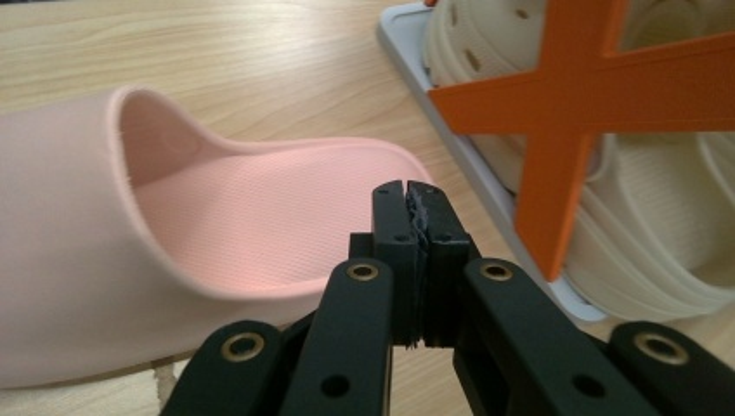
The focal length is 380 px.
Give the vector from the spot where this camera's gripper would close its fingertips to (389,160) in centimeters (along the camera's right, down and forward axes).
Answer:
(0.2, -2.8, 9.7)

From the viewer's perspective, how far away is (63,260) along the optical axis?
0.118 m

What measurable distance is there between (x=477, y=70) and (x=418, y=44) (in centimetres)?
6.7

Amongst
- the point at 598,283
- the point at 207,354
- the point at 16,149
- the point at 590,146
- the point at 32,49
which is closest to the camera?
the point at 207,354

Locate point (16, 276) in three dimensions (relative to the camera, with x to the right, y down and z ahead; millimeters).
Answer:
(-110, 21, 117)

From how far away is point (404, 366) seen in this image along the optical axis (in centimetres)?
18.8

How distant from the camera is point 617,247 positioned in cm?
18.4

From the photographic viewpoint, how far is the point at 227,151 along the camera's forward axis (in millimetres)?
187

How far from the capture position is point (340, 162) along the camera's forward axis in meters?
0.201

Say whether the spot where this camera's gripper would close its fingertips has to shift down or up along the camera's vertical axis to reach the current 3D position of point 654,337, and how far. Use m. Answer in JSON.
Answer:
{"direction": "down", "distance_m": 0.018}

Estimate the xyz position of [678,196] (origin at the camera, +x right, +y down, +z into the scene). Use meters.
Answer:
(0.176, -0.007, 0.211)

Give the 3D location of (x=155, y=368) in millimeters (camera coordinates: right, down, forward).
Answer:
(-94, 70, 164)

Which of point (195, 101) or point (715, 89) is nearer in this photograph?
point (715, 89)

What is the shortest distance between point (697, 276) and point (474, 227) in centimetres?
11.4

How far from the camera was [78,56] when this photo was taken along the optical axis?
22.5cm

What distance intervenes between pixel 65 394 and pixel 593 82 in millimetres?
254

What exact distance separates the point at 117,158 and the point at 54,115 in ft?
0.094

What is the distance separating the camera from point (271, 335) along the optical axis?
6.1 centimetres

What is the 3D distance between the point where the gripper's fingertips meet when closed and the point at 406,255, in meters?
0.033

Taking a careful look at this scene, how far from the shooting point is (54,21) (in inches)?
9.12

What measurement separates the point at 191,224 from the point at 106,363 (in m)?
0.066

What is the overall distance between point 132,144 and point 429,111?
0.179 metres

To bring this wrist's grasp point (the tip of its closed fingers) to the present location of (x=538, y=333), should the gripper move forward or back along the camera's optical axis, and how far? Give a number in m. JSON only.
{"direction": "back", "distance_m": 0.054}

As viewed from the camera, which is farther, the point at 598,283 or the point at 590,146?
the point at 598,283

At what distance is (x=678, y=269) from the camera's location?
172 millimetres

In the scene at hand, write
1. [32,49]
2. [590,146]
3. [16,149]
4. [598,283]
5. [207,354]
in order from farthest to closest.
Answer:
[32,49], [598,283], [590,146], [16,149], [207,354]

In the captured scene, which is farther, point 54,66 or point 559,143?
point 54,66
